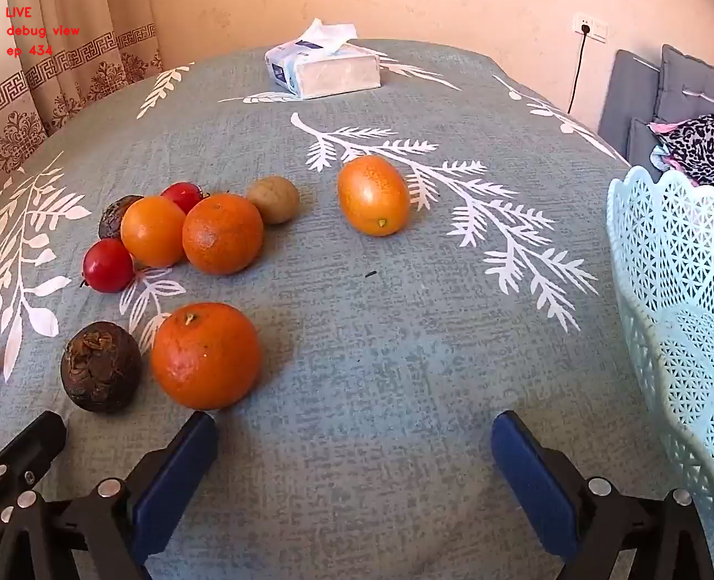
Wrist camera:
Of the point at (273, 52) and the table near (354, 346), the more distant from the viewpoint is the point at (273, 52).
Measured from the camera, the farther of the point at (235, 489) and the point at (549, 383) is the point at (549, 383).
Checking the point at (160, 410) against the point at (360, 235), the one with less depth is the point at (160, 410).
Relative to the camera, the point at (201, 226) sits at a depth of 13.8 cm.
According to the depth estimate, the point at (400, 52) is 42.6 cm from the camera.
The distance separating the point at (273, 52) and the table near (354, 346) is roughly 39.3 cm.
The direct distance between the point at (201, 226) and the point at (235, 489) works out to 10.8 cm.
